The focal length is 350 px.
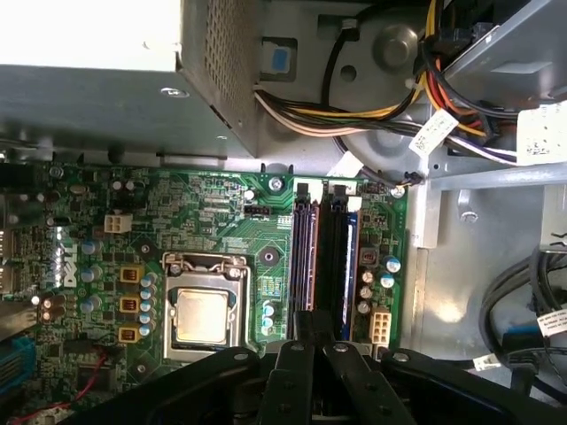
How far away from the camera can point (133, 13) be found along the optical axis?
64 mm

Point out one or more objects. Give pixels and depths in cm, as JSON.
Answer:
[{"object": "motherboard", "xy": [213, 222], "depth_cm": 21.0}]

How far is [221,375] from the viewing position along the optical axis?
9.3cm

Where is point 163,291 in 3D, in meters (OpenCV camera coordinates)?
(-0.072, 0.045, 0.209)

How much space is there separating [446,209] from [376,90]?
0.088m

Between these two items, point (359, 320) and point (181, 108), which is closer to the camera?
point (181, 108)

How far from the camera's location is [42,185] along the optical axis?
20.9 centimetres

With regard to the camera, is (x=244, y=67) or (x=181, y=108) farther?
(x=244, y=67)

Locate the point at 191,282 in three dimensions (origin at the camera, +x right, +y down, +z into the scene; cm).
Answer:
(-5.5, 3.9, 20.8)

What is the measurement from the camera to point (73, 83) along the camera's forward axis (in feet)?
0.251

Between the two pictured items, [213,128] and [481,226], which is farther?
[481,226]

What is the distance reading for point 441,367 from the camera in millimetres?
99

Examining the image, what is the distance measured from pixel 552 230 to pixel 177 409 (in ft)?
0.584

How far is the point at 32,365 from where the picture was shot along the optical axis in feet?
0.705

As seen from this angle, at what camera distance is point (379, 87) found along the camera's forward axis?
21.4 centimetres

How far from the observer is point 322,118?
20.2 cm

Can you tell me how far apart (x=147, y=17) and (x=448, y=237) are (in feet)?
0.701

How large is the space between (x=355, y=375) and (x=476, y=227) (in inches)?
6.67
